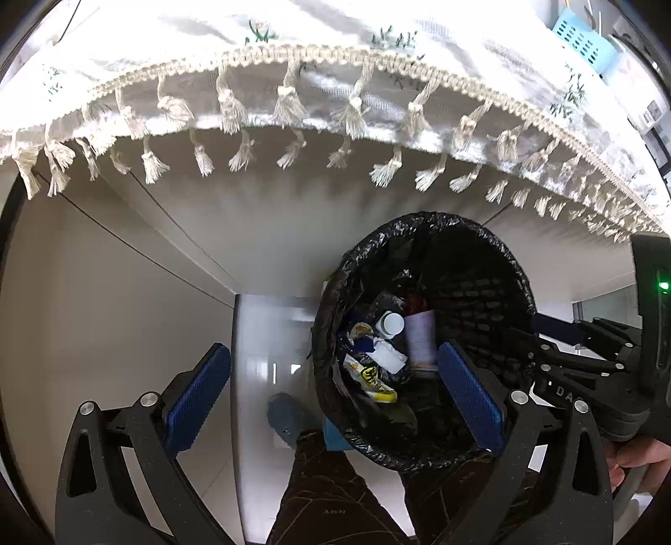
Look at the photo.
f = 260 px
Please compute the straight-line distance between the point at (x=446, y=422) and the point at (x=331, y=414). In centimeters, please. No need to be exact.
17 cm or so.
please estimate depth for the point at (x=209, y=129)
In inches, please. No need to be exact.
Close to 5 in.
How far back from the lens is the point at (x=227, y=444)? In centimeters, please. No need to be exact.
That's 62 cm.
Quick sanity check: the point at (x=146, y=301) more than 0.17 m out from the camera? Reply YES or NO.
YES.
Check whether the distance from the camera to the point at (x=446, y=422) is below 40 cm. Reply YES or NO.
YES.
